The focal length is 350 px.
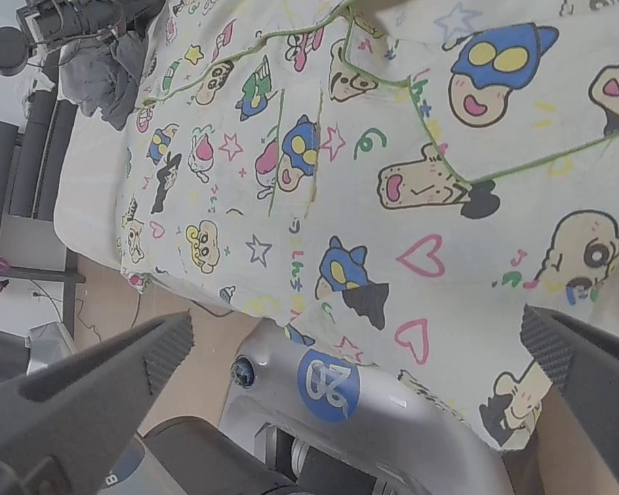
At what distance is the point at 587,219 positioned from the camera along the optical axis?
0.112 metres

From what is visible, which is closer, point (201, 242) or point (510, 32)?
point (510, 32)

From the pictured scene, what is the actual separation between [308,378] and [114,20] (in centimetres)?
64.8

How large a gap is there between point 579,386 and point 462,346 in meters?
0.079

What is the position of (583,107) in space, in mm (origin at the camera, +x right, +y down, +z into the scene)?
(106, -48, 103)

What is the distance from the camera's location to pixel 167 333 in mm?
93

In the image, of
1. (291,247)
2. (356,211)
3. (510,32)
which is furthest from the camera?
(291,247)

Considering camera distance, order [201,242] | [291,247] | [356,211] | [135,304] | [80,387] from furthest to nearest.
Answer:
[135,304] > [201,242] > [291,247] > [356,211] > [80,387]

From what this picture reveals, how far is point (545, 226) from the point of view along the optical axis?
0.125 m

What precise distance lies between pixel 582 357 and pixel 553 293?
0.197ft

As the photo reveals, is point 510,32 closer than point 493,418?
Yes

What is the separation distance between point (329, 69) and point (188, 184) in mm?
184

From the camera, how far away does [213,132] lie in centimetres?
30.0

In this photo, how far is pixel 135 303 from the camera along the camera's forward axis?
1.605 m

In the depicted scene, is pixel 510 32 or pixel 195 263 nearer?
pixel 510 32

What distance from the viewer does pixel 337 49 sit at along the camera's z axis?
0.652 ft

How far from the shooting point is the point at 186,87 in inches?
13.84

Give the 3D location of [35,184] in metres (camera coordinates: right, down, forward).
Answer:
(-1.778, -0.290, 1.960)

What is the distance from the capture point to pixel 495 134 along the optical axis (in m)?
0.133

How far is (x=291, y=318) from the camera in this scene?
0.233 meters

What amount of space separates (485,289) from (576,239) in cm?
4.3

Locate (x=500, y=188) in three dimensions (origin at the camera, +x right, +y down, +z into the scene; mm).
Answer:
(84, -22, 140)

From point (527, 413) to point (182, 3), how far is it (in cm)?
58.8
